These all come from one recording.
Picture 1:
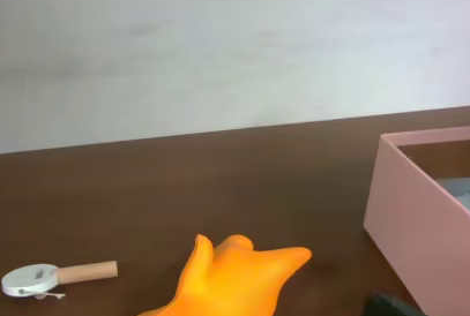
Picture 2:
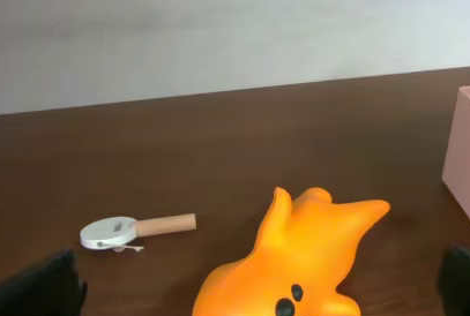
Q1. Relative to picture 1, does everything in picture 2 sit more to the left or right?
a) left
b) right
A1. b

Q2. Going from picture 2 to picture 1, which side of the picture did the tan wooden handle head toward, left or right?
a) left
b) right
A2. a

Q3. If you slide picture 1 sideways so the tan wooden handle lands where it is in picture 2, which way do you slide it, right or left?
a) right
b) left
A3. a

